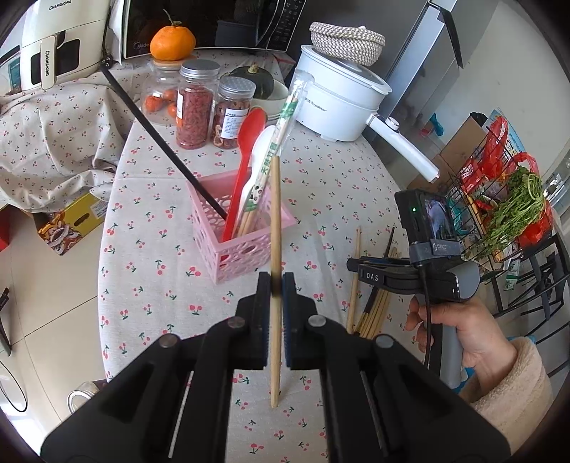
Say which is more distant from the camera: the red spoon at (246, 156) or the black chopstick at (160, 143). Answer: The red spoon, it's more distant.
I want the depth gap: how far behind pixel (104, 255) is the white electric pot at (338, 104)? Answer: The gap is 7.2in.
Kindly provide the distance between the red spoon at (246, 156) and the white electric pot at (338, 104). Answer: That's roughly 12.1in.
What's the camera depth reading for pixel (160, 216)? Answer: It's about 10.3in away.
the wooden chopstick at (275, 228) vs pixel (300, 283), which is further away Answer: Pixel (300, 283) is the farther one.
depth of pixel (133, 243) Answer: Roughly 9.1in from the viewpoint.
